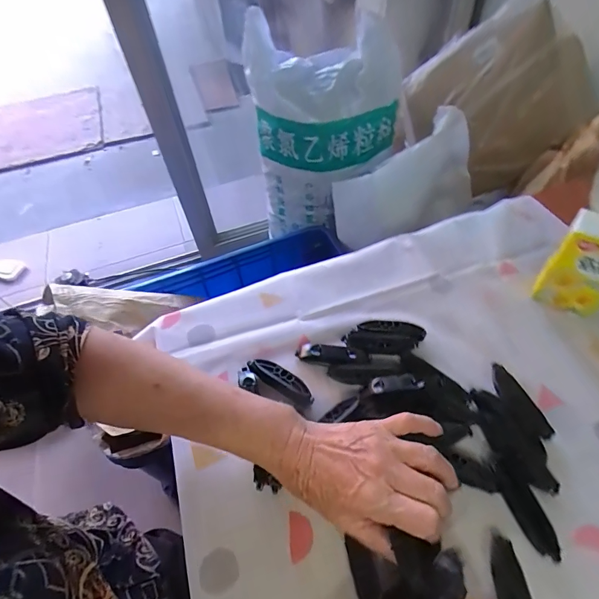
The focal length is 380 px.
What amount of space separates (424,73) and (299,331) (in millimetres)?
748

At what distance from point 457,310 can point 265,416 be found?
0.268 meters

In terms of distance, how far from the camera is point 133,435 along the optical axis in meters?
0.626

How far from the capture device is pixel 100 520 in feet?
1.317

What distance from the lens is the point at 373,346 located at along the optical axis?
41.6 centimetres

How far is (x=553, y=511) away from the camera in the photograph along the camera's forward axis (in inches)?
12.57

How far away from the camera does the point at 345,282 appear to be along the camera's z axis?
1.582ft

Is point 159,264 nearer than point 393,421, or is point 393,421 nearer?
point 393,421

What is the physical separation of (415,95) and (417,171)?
249 mm

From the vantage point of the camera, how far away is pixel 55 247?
1485mm

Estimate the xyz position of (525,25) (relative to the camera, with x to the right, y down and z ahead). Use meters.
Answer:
(0.447, -0.542, 0.753)

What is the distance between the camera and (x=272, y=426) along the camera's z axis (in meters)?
0.314

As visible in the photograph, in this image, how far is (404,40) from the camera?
1.182 m

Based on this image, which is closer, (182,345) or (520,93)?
(182,345)

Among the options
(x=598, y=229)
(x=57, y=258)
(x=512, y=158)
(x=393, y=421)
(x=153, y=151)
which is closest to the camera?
(x=393, y=421)

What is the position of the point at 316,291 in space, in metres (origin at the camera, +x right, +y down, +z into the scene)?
(0.022, -0.009, 0.476)

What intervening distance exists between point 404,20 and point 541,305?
1.066m

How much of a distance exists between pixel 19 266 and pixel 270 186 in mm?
999

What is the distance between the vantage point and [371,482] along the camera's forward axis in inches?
11.11

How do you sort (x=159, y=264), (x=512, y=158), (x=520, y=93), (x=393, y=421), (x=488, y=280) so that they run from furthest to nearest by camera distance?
(x=159, y=264)
(x=512, y=158)
(x=520, y=93)
(x=488, y=280)
(x=393, y=421)

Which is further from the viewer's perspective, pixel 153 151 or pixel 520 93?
pixel 153 151

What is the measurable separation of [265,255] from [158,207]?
771 millimetres

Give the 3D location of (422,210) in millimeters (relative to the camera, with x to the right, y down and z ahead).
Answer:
(288, -209, 893)
